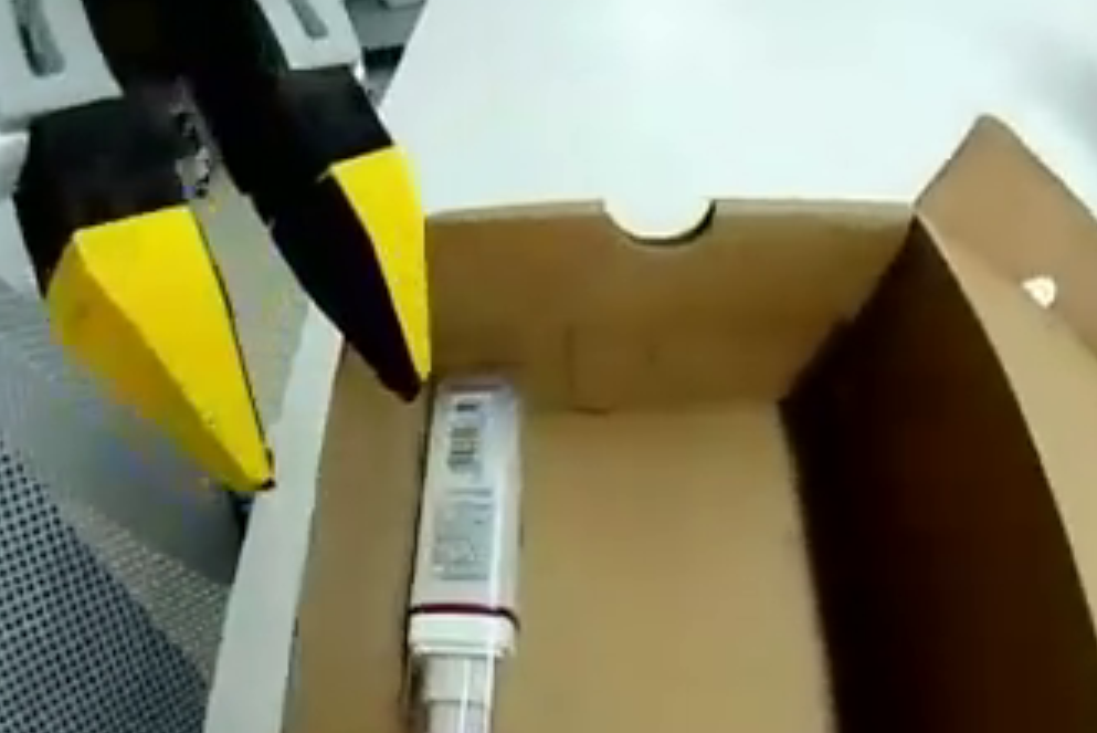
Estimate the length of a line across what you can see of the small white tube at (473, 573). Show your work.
Physical span: about 2.7 cm
Endpoints: (417, 571), (516, 575)
Span in pixels = sqrt((516 - 417)^2 + (575 - 571)^2) = 99 px
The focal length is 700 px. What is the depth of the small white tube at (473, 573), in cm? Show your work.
Depth = focal length * physical span / span in pixels = 700 * 2.7 / 99 = 19.1 cm
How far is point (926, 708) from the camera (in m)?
0.150
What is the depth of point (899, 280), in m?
0.169
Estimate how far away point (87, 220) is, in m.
0.084
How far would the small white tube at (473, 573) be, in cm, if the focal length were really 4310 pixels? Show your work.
Depth = focal length * physical span / span in pixels = 4310 * 2.7 / 99 = 117.5 cm
